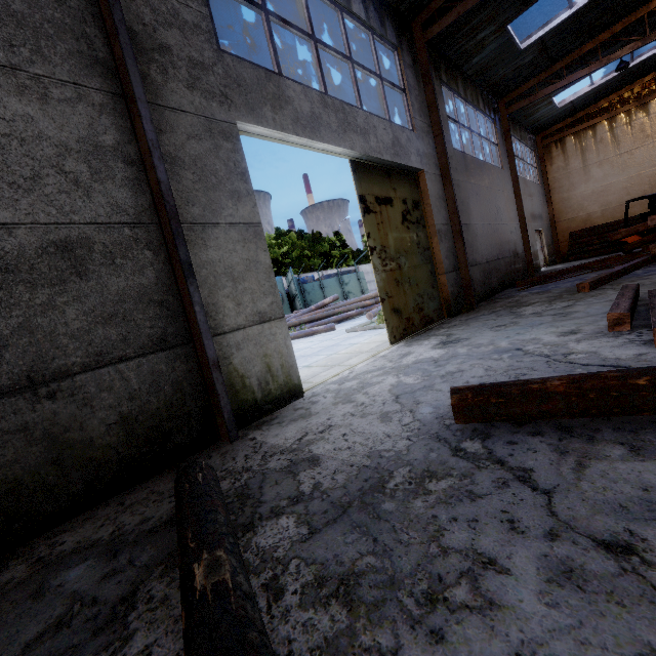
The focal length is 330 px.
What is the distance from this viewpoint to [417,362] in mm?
5145

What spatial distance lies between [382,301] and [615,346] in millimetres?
3829

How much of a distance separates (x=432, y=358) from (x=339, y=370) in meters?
1.82

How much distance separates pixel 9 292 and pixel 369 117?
6.76m

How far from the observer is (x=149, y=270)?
3.43m

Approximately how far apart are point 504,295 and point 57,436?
11.5 metres

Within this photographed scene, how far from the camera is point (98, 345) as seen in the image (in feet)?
10.0

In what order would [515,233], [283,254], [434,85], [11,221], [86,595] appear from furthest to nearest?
1. [283,254]
2. [515,233]
3. [434,85]
4. [11,221]
5. [86,595]

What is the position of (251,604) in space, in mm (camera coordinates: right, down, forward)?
(-299, 1083, 1286)

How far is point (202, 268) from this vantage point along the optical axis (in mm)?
3854

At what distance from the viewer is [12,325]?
265cm

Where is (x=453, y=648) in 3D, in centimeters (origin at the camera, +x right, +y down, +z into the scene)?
(45, 115, 118)

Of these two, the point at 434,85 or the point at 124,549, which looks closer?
the point at 124,549

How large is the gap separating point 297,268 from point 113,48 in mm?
26552

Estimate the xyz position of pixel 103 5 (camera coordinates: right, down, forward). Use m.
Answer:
(-2.27, -3.25, 3.31)

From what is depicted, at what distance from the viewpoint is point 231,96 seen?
14.4 feet

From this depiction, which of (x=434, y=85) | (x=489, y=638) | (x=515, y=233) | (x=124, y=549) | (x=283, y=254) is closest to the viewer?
(x=489, y=638)

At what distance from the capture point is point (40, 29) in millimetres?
2980

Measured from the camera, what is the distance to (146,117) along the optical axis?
3324 millimetres

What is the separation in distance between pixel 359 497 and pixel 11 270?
128 inches

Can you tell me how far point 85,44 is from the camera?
3225mm

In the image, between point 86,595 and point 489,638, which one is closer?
point 489,638

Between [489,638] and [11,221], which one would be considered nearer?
[489,638]
